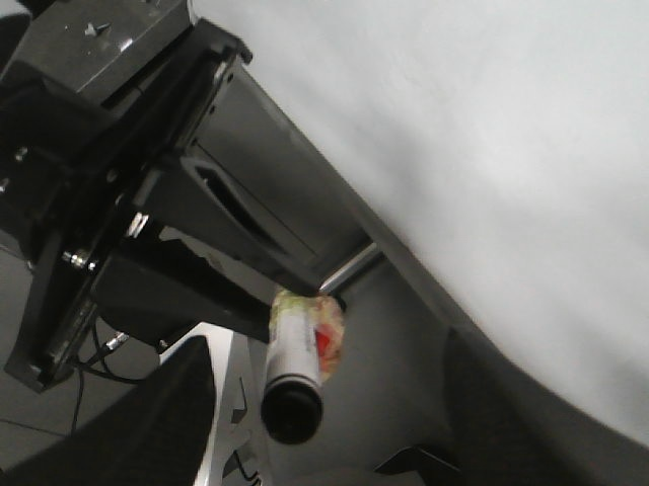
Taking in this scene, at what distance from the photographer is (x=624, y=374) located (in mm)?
202

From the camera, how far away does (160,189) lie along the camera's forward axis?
0.17 metres

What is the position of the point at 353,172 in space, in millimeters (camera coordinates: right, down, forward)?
(19, -47, 385)

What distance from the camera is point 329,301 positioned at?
0.600 feet

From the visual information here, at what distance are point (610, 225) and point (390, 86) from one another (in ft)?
0.52

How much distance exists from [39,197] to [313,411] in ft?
0.39

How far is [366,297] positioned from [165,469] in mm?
1019

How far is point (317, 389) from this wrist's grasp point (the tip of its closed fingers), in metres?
0.009

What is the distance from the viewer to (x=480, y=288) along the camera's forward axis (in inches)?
10.74

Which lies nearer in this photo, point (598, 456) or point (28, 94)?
point (598, 456)

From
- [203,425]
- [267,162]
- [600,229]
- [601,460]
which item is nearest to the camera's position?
[601,460]

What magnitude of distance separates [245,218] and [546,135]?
125 millimetres

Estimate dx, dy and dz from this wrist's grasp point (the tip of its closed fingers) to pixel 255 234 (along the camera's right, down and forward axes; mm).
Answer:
(-28, -31, 64)

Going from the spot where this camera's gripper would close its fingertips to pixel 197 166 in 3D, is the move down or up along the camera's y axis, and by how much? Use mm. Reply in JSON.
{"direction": "up", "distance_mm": 56}

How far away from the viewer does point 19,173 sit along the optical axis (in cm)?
17.0

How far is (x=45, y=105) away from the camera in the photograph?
177mm

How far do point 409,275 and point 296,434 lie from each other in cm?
22.0

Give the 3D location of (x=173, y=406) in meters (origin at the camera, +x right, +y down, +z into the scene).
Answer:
(-0.027, 0.030, 0.086)

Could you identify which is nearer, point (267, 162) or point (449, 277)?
point (449, 277)

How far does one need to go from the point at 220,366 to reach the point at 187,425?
46.9 centimetres

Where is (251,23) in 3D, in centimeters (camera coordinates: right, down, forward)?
(-7.8, -21.3, 51.0)

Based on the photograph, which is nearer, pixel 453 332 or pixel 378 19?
pixel 453 332

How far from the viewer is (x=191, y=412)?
0.310 ft

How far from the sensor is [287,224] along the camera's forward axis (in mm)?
1370

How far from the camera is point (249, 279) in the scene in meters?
0.19

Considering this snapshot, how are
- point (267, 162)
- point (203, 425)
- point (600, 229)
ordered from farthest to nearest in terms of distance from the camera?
point (267, 162) → point (600, 229) → point (203, 425)

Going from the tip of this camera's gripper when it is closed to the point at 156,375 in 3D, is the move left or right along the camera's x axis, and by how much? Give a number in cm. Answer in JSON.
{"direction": "left", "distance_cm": 3.2}
